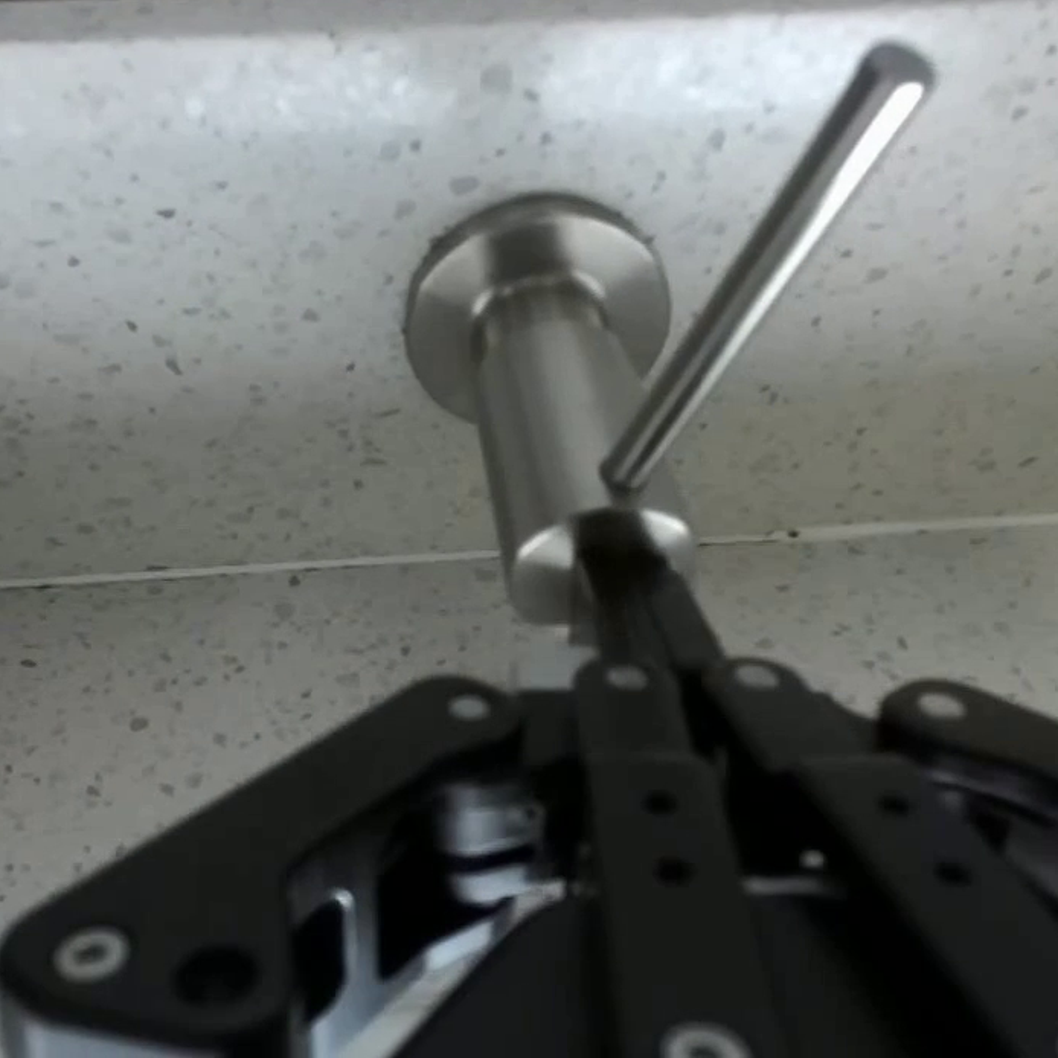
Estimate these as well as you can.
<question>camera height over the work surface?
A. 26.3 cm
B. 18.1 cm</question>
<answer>B.</answer>
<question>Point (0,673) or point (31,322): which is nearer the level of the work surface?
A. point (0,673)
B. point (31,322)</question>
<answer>B.</answer>
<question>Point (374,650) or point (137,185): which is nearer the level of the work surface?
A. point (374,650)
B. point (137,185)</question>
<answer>B.</answer>
